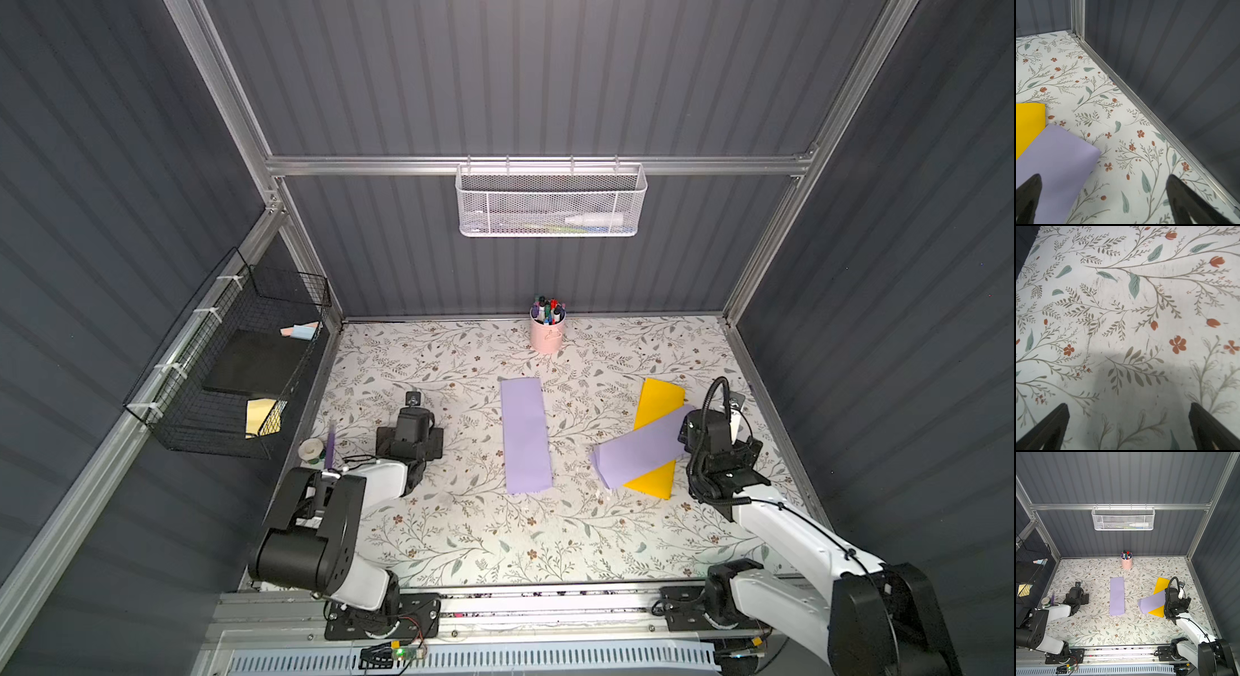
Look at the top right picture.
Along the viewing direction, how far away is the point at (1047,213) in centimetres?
14.2 cm
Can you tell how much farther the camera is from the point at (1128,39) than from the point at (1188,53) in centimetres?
8.0 cm
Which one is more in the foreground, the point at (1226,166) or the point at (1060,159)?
the point at (1060,159)
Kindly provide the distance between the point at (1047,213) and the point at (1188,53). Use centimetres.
32.5 cm
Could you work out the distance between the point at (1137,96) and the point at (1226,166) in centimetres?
24.0 cm
